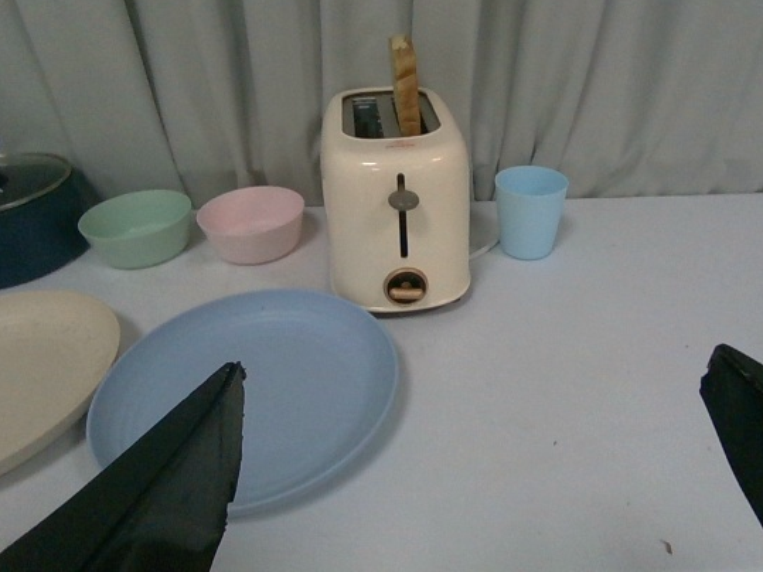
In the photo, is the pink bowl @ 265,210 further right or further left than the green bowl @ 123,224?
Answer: right
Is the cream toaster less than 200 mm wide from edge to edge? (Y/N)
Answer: Y
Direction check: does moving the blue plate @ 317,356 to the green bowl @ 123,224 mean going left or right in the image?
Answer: left
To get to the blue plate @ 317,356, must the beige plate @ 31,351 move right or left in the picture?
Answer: right
